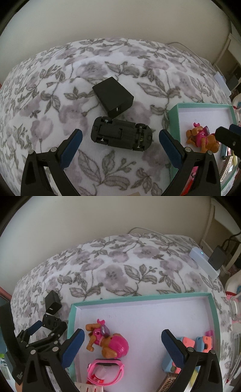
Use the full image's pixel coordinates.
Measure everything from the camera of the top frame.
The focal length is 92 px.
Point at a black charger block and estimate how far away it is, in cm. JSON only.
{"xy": [113, 96], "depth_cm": 12.4}
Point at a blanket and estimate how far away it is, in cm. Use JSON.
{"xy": [60, 93], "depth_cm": 15.7}
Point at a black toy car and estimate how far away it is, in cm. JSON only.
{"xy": [121, 135], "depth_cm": 10.4}
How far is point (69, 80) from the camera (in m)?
0.162
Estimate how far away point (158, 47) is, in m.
0.254
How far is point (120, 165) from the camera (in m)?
0.107
